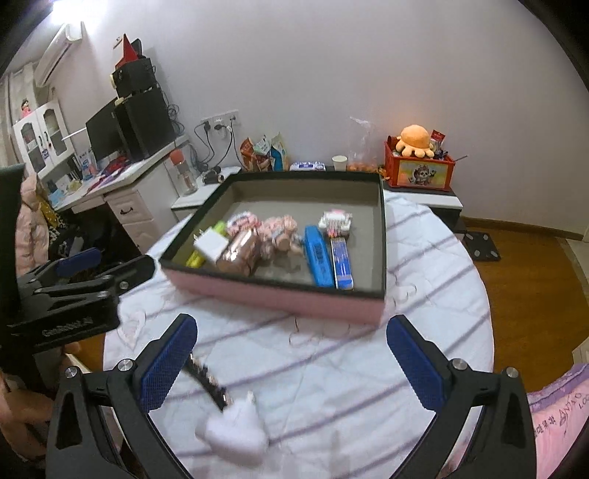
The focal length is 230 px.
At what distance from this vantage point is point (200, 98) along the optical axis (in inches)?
39.48

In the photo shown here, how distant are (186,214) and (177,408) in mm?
1113

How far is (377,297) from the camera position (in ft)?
0.632

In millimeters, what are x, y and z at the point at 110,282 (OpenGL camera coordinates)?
(-106, -17, -103)

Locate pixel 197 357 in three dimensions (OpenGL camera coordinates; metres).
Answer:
(-0.107, -0.121, -0.226)

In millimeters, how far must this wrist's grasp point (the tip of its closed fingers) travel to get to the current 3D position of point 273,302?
120

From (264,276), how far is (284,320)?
70mm

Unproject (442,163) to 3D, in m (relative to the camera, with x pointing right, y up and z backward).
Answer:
(0.693, 0.405, -0.807)

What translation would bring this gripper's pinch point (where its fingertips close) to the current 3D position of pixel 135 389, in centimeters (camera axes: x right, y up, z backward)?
(-5.4, -1.0, 7.6)

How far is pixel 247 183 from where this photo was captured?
421mm

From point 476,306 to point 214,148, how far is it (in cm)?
140.7

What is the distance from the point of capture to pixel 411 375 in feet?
0.251

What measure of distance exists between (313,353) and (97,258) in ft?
0.834

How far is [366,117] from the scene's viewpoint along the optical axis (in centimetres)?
94.8

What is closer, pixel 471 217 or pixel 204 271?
pixel 204 271

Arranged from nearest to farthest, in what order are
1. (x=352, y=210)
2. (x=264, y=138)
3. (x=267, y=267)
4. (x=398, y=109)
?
(x=267, y=267) → (x=352, y=210) → (x=398, y=109) → (x=264, y=138)

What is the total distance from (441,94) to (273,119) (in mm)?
909

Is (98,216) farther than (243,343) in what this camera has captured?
Yes

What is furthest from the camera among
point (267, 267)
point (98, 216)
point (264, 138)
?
point (98, 216)

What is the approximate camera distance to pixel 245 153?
3.615 feet

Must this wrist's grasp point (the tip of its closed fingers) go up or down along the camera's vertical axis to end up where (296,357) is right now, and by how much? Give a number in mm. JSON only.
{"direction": "down", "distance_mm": 70}

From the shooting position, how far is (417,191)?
921 mm

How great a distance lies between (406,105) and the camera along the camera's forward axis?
2.762ft

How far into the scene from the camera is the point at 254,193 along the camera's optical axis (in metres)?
0.431

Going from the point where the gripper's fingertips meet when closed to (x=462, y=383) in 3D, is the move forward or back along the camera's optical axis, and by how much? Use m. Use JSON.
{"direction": "back", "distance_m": 0.079}

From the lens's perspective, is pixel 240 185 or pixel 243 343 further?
pixel 240 185

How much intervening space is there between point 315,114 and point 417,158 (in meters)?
0.547
